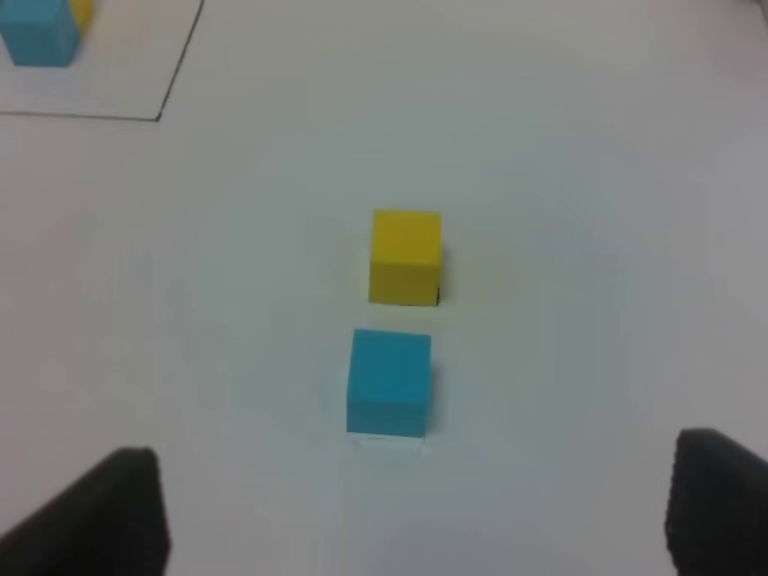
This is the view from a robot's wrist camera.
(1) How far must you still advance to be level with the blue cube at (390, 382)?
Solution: 22.2 centimeters
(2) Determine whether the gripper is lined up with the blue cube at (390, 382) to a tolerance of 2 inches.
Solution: no
